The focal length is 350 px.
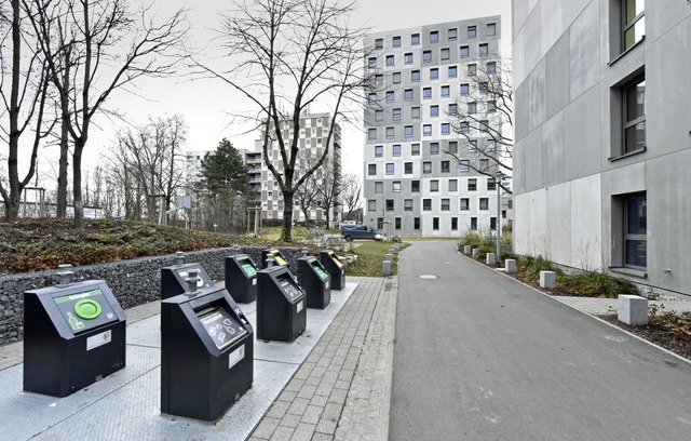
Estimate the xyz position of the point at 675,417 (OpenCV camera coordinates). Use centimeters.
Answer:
(316, 189, 335)

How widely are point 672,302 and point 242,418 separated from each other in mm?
9458

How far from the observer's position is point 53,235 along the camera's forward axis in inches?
350

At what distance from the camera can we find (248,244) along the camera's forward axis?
44.0 ft

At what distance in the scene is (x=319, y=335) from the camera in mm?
5516

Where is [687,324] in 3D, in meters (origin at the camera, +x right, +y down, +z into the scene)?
(5.77, 1.76, 5.91)

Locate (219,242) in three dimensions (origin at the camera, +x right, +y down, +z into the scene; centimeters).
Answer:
(-438, 77, 1216)

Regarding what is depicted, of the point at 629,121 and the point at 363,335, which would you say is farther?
the point at 629,121

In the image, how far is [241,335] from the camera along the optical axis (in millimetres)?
3307

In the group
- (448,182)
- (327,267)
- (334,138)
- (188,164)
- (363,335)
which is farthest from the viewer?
(334,138)

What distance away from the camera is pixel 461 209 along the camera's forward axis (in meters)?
47.2

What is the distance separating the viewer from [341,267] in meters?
9.36

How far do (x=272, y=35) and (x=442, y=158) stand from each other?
36.6m

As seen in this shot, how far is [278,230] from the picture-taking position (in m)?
37.2

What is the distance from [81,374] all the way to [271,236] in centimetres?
2477

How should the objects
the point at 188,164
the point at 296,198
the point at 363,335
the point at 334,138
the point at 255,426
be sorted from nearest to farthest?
1. the point at 255,426
2. the point at 363,335
3. the point at 188,164
4. the point at 296,198
5. the point at 334,138

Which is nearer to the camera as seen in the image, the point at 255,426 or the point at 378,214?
the point at 255,426

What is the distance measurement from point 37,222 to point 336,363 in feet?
38.1

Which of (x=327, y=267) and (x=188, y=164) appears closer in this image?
(x=327, y=267)

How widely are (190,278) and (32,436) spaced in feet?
5.31

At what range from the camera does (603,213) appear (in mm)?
10508

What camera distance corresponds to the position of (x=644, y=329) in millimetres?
6055

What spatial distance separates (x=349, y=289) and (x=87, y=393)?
268 inches
